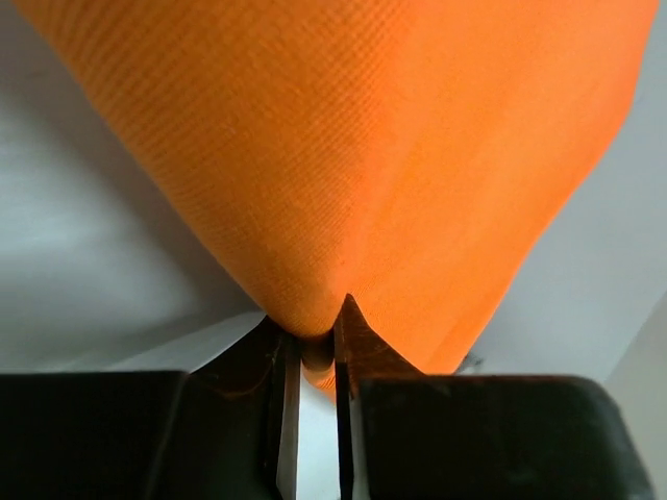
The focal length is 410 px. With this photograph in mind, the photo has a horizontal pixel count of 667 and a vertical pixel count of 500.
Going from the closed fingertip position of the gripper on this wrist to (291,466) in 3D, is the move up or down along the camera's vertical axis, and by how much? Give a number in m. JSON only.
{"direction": "down", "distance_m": 0.036}

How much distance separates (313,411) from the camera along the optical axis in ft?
0.659

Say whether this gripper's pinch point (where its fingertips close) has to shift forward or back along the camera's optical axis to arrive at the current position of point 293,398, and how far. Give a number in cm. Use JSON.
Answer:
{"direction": "back", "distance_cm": 4.4}

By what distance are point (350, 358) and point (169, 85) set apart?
2.39 inches

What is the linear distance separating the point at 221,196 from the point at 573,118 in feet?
0.678

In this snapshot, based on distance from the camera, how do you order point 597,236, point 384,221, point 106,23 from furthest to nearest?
point 597,236, point 384,221, point 106,23

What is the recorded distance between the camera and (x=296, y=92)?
0.073 meters

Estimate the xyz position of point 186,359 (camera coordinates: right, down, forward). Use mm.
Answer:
(-45, 31, 121)

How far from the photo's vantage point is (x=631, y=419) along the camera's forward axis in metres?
0.440

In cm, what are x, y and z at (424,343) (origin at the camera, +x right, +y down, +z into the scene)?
(4.4, 4.4, 20.3)

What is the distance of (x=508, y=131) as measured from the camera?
6.95 inches

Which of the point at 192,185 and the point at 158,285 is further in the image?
the point at 158,285

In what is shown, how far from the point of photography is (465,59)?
139 millimetres

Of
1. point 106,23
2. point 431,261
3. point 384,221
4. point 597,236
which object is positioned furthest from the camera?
point 597,236

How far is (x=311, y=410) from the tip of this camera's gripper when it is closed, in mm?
77

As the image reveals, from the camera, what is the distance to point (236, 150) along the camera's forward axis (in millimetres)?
75

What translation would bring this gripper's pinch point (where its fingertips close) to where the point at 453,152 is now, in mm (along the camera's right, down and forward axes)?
(51, -56, 6)

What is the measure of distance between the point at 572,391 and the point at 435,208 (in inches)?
5.23

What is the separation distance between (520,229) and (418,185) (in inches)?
4.14

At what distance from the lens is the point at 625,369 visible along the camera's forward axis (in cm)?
42.6

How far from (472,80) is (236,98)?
108 mm

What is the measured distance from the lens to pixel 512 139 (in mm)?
181

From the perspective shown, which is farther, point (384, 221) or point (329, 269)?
point (384, 221)

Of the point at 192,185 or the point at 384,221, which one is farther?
the point at 384,221

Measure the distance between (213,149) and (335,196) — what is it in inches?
1.09

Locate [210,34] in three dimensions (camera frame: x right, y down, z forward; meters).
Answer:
(-0.020, -0.035, 0.064)

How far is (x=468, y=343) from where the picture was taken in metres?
0.245
